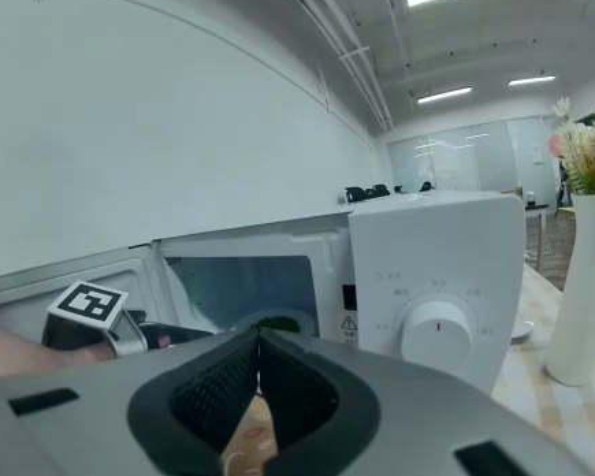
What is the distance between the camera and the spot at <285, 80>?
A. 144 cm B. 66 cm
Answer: A.
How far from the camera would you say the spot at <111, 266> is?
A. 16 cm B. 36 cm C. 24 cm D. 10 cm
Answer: C.
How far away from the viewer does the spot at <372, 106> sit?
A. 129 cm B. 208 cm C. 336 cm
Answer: C.
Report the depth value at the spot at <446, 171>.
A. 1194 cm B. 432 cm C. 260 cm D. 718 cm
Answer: B.
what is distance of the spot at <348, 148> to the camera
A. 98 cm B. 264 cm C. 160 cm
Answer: B.
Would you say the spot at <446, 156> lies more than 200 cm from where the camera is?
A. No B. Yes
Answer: B.
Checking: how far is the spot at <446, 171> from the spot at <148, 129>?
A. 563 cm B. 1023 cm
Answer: A.
